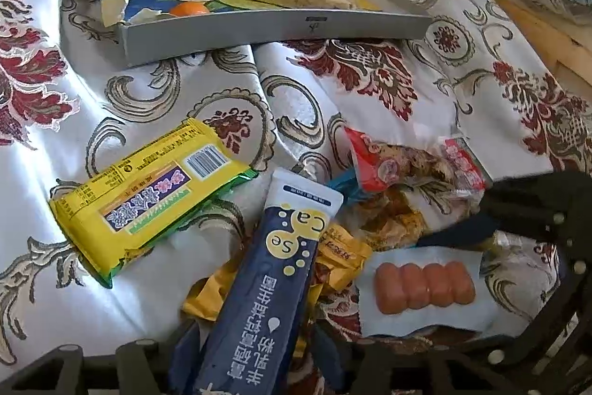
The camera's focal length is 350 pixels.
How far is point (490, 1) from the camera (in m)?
0.30
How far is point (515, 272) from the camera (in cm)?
19.6
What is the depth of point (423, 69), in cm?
32.2
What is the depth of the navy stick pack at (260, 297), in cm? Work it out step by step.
Actual size ≈ 3.3 cm
Edges: (231, 287), (300, 311)
Size in the image = √((300 - 231)² + (311 - 287)²) = 73 px
Depth = focal length · actual size / size in the image = 350 · 3.3 / 73 = 15.8 cm
